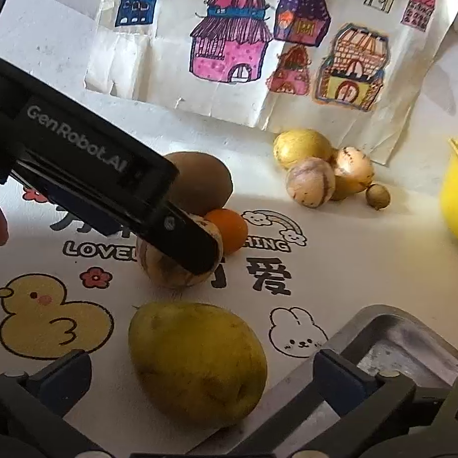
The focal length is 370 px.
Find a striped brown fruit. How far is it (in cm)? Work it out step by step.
Pixel: (310, 181)
Endpoints: (310, 157), (310, 207)
Apparent size = 207 - 157 = 50 px
Physical size ~ 4.6 cm
Distance from the camera = focal length * physical size / apparent size = 370 * 4.6 / 50 = 34.0 cm
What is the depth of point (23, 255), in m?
0.22
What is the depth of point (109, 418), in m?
0.16
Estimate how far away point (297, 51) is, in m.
0.33
